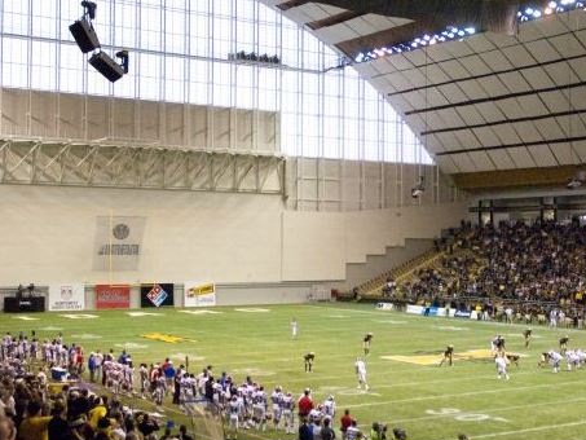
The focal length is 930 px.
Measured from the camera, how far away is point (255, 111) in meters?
61.3

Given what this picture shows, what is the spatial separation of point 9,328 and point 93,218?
1253 cm

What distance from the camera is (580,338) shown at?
4505cm

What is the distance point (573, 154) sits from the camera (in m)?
59.6

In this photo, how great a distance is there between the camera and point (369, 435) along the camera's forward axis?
72.9ft

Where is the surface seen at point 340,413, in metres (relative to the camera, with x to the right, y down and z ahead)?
(1.27, 5.17, 25.07)

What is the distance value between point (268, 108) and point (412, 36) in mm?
13930

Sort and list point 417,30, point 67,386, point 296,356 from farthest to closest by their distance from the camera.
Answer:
point 417,30 → point 296,356 → point 67,386

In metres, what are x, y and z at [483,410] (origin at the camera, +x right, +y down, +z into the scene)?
(5.20, 5.22, 25.81)

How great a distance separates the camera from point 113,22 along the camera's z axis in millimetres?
55309

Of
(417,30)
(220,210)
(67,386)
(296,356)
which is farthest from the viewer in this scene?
(220,210)

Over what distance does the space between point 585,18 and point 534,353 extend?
1873cm

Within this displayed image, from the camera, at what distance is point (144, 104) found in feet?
187

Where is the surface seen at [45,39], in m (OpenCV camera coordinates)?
(-14.55, -10.62, 53.86)

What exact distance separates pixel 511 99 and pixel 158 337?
27.8 metres

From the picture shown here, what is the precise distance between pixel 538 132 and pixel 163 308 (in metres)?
26.1

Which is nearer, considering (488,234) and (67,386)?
(67,386)

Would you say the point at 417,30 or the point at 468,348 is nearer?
the point at 468,348

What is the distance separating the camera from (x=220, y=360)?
115 feet

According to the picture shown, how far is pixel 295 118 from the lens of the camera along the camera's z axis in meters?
63.2

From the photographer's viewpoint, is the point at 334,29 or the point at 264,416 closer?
the point at 264,416

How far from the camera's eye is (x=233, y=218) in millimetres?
61281

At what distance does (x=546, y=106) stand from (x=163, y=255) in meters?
25.3
